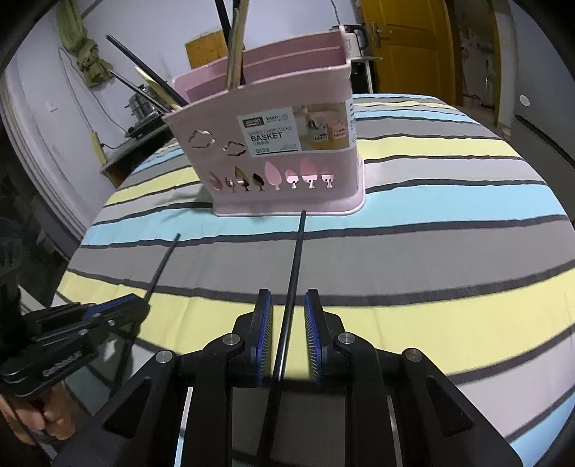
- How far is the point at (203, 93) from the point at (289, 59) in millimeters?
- 82 millimeters.
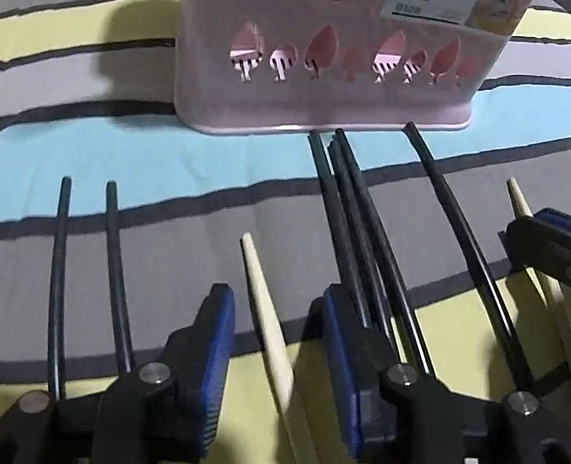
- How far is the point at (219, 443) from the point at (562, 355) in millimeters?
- 134 millimeters.
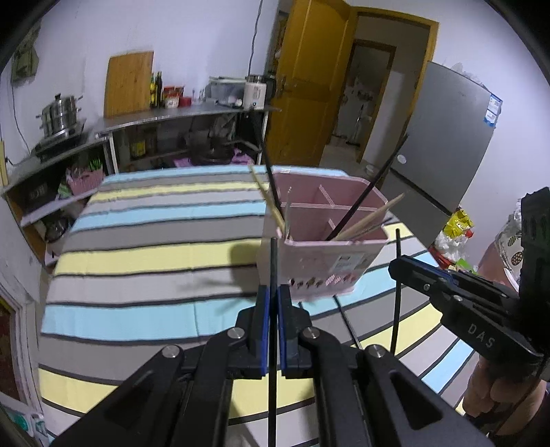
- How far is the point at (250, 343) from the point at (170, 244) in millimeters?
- 275 millimeters.
